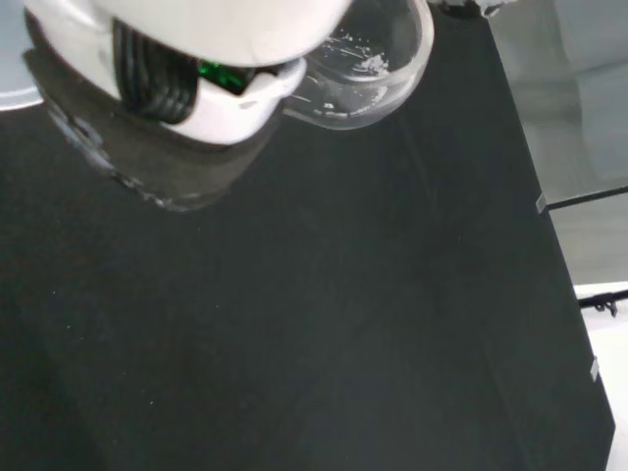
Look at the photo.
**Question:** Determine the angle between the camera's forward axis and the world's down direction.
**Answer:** 51 deg.

